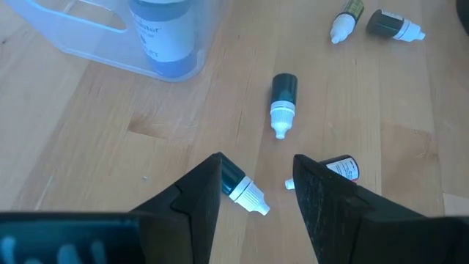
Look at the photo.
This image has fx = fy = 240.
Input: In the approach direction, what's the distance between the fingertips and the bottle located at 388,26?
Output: roughly 13.5 cm
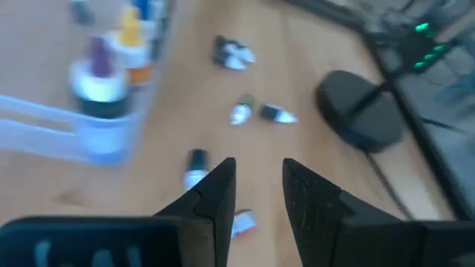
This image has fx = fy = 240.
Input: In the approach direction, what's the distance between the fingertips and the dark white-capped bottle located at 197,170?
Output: roughly 10.1 cm
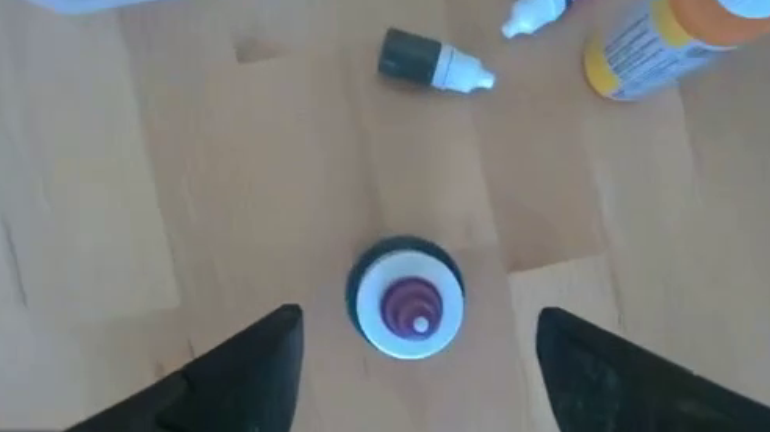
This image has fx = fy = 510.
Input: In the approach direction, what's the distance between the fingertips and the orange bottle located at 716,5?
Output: roughly 6.0 cm
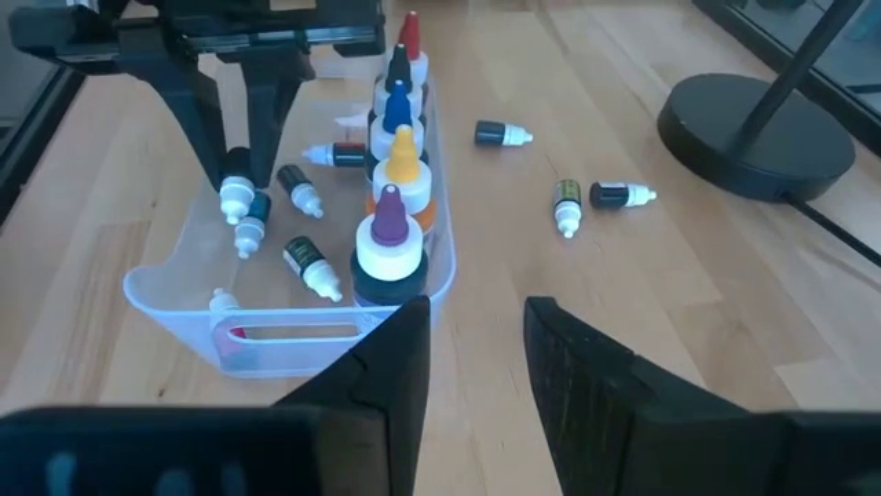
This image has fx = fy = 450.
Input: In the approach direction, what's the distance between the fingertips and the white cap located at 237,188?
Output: roughly 14.5 cm
